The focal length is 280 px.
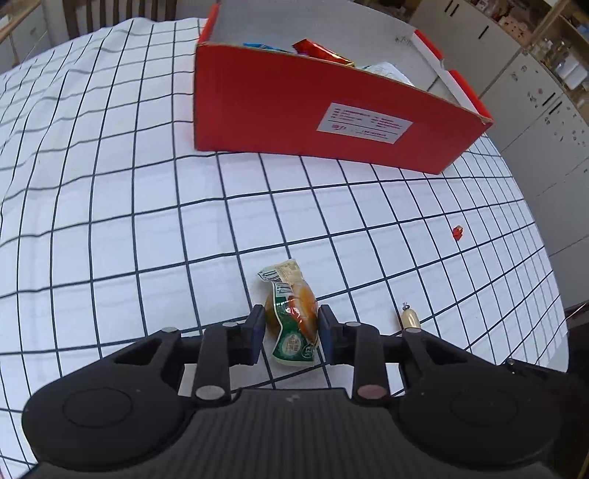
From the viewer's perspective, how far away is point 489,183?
0.336 m

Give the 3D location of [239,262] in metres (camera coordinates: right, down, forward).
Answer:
(-0.037, 0.012, 0.196)

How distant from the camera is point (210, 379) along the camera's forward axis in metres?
0.066

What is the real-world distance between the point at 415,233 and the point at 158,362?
9.67 inches

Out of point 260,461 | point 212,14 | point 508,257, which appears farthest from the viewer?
point 508,257

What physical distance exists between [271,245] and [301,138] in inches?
3.79

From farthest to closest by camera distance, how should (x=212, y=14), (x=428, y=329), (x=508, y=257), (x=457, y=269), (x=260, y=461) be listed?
(x=508, y=257), (x=457, y=269), (x=428, y=329), (x=212, y=14), (x=260, y=461)

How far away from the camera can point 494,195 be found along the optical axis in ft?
1.078

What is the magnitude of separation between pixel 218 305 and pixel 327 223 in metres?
0.110

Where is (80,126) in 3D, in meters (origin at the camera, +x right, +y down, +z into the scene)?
(-0.216, -0.122, 0.201)

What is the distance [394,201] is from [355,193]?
44 mm

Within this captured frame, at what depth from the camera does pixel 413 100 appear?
179 millimetres

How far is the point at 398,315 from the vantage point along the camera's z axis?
0.694 ft

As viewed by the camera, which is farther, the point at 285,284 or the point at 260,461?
the point at 285,284

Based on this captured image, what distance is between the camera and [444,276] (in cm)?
24.0

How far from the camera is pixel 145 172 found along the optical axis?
203 mm

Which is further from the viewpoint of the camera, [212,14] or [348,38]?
[348,38]

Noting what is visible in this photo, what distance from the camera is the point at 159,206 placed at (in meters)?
0.195

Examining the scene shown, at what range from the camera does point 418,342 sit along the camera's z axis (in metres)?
0.084

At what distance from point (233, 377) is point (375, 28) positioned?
436 mm

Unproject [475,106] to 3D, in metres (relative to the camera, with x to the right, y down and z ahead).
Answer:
(0.198, -0.149, 0.218)

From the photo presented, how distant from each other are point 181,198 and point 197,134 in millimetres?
55

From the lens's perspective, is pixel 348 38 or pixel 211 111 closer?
pixel 211 111
